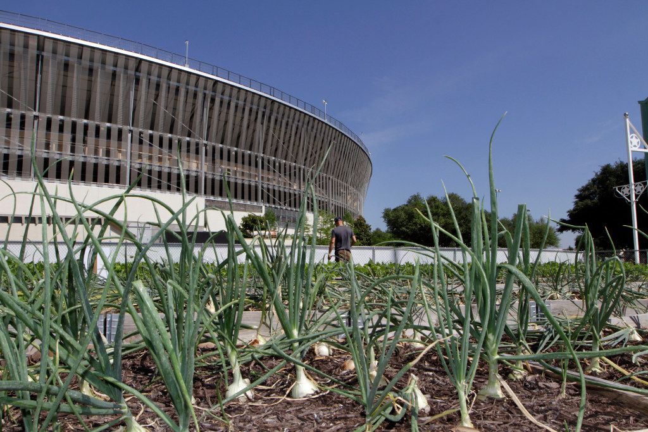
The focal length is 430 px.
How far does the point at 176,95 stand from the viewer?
39.1 meters

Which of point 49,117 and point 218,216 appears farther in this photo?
point 218,216

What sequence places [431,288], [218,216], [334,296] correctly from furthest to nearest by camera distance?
[218,216] > [334,296] > [431,288]

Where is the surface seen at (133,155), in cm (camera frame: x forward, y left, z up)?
(3772, 1652, 522)

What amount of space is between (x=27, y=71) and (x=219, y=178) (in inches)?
669

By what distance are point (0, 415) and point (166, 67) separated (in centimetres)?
4097

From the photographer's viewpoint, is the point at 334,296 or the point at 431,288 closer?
the point at 431,288

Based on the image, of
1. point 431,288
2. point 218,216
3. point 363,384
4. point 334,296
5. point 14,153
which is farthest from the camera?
point 218,216

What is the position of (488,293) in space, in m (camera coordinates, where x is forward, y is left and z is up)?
(1.22, -0.46, -0.22)

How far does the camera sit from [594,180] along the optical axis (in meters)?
40.6

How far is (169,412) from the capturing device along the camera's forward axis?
1276mm

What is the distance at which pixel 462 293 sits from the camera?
8.66ft

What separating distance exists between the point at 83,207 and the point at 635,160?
4836cm

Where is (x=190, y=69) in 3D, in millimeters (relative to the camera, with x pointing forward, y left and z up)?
(38469, 11857, 12950)

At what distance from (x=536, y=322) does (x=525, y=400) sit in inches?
24.5

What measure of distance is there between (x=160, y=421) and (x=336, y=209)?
5532 centimetres

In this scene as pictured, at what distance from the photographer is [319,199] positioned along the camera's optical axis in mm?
49938

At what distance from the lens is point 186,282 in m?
1.41

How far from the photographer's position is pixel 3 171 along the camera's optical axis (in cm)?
3244

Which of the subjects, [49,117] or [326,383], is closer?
[326,383]

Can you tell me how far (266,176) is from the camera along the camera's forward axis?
46.9m

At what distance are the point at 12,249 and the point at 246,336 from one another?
9.55 metres

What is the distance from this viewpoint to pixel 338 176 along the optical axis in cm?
5672
